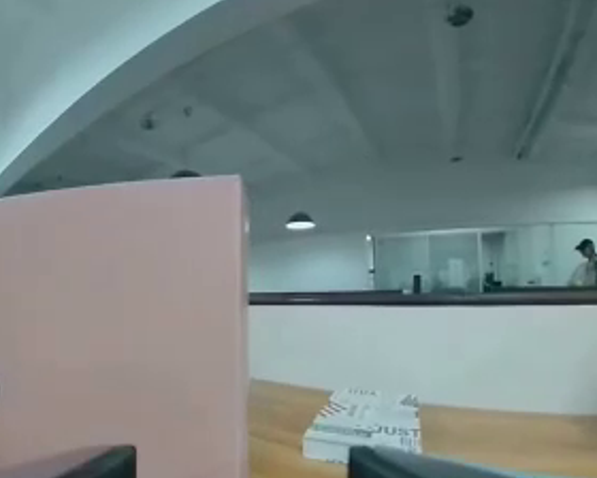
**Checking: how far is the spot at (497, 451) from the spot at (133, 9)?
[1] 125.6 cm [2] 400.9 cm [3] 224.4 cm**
[3] 224.4 cm

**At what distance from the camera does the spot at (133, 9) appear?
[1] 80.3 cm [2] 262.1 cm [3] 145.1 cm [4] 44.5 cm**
[3] 145.1 cm

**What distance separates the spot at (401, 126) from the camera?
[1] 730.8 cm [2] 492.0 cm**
[2] 492.0 cm

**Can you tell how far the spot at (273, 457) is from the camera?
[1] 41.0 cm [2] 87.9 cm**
[1] 41.0 cm

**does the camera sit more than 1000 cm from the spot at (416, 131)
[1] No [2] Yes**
[1] No

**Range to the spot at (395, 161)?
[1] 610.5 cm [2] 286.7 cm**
[1] 610.5 cm

